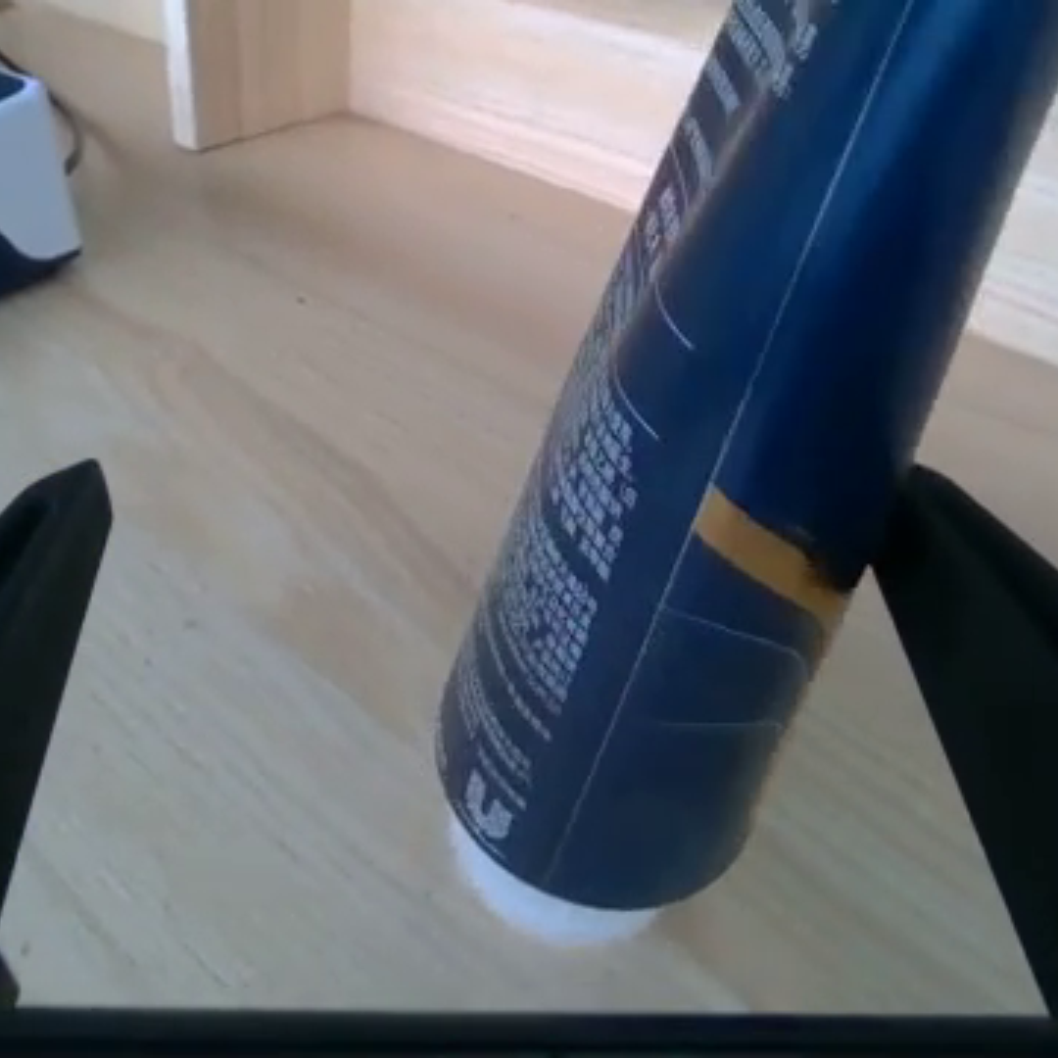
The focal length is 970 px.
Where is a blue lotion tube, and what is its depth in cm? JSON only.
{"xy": [777, 327], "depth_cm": 9.5}
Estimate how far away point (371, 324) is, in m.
0.35
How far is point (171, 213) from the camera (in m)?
0.42
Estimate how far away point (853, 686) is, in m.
0.23
